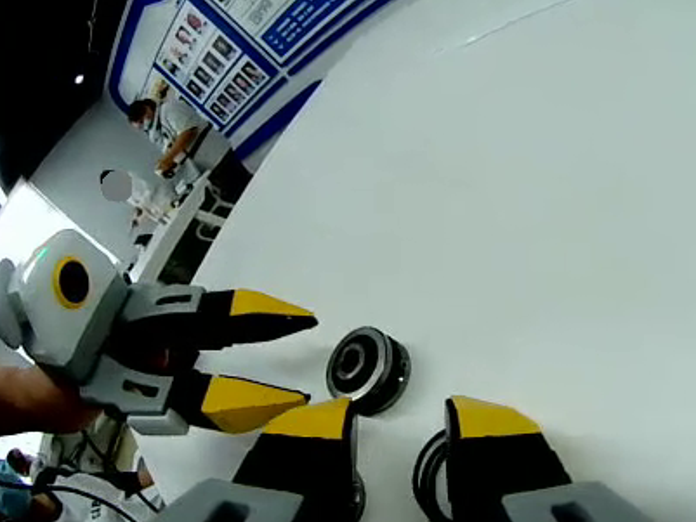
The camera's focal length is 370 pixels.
Quick one: depth of the point at [413, 326]?
A. 28.0 inches
B. 7.4 inches
C. 18.0 inches
D. 11.6 inches
B
Quick one: depth of the point at [146, 418]?
A. 13.7 inches
B. 2.9 inches
C. 6.3 inches
D. 1.3 inches
C
Quick one: depth of the point at [429, 413]?
A. 3.1 inches
B. 11.6 inches
C. 6.0 inches
D. 1.6 inches
C
Quick one: depth of the point at [302, 300]?
A. 11.5 inches
B. 7.4 inches
C. 3.1 inches
D. 4.8 inches
A
Quick one: depth of the point at [238, 222]?
A. 71.2 inches
B. 24.1 inches
C. 34.6 inches
D. 49.6 inches
B
Quick one: depth of the point at [282, 259]?
A. 14.6 inches
B. 27.3 inches
C. 51.4 inches
D. 96.4 inches
A
